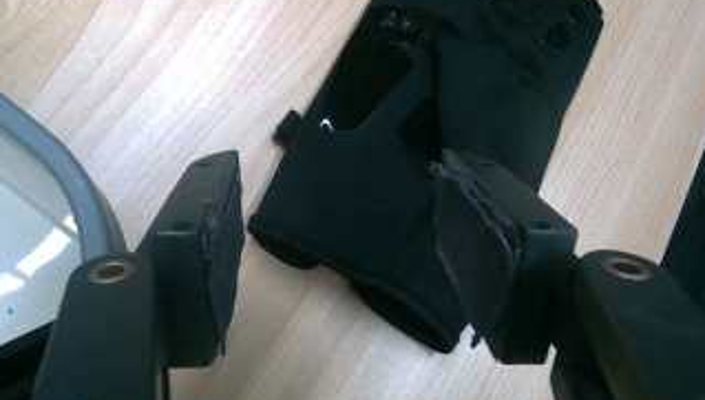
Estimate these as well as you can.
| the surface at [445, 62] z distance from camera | 19.6 centimeters |
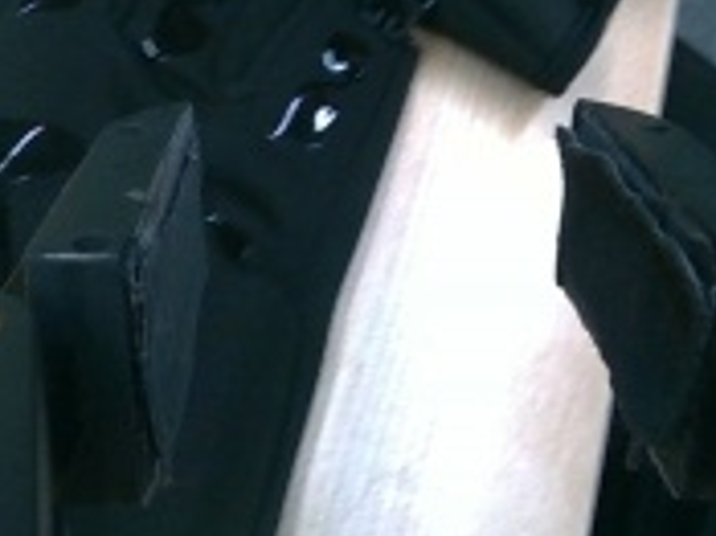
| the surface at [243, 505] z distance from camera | 15.2 centimeters |
